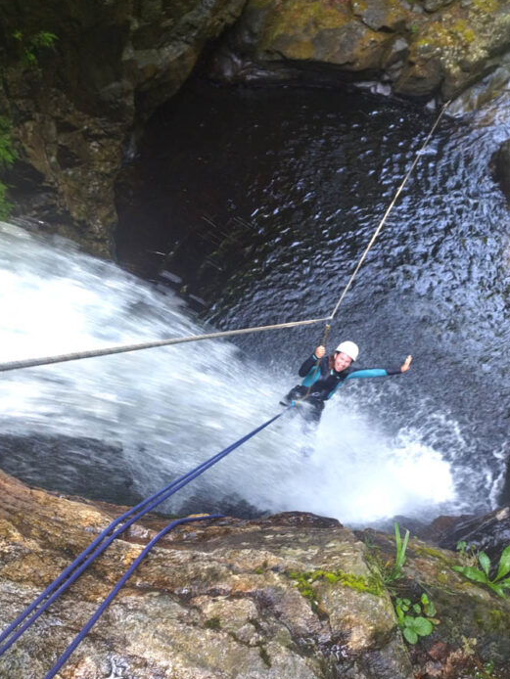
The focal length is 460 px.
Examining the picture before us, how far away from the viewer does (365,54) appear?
9.48 meters

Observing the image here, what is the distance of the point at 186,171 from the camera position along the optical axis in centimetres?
859

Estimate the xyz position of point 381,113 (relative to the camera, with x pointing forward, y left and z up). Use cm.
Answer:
(976, -267, 475)

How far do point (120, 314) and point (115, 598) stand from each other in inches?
183

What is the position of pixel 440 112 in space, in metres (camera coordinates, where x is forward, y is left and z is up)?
(9.93, -3.99, 4.90)

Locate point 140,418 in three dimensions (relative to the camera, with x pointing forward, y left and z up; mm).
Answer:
(5168, 1283, -888)

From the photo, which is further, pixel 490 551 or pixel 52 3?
pixel 52 3

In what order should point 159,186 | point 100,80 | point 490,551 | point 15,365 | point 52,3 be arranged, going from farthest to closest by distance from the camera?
point 159,186 → point 100,80 → point 52,3 → point 490,551 → point 15,365

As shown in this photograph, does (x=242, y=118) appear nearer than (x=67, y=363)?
No

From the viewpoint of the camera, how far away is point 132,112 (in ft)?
25.6

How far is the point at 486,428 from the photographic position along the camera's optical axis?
6777 millimetres

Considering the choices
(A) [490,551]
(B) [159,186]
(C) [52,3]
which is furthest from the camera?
(B) [159,186]

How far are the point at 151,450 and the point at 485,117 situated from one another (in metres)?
9.60

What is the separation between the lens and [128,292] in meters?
7.15

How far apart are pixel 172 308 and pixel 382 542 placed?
16.4ft

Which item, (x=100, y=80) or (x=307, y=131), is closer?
(x=100, y=80)

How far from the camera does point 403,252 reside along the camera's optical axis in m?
8.06

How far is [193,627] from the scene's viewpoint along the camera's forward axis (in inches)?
90.2

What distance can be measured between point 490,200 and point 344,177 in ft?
9.16

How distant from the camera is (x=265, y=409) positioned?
6.81 m

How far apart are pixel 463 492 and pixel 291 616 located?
200 inches

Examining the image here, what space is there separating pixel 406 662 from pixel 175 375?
14.1 ft

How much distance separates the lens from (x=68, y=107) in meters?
7.12
